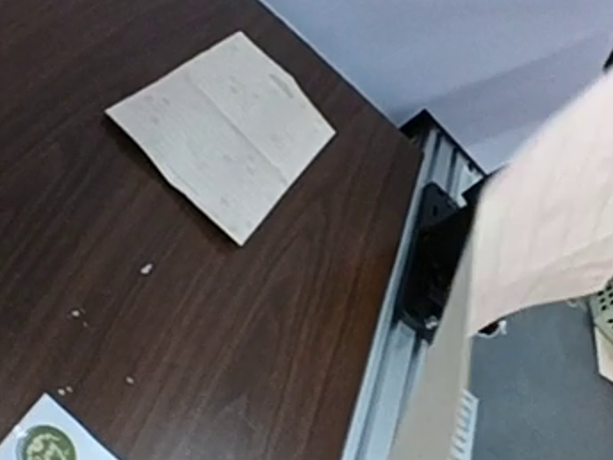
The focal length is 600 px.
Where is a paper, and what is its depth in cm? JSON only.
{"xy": [227, 127], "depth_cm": 48.2}
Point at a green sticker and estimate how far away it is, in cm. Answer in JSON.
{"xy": [45, 453], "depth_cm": 26.6}
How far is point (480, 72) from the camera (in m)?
0.684
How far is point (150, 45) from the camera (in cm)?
46.3
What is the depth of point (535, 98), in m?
0.690
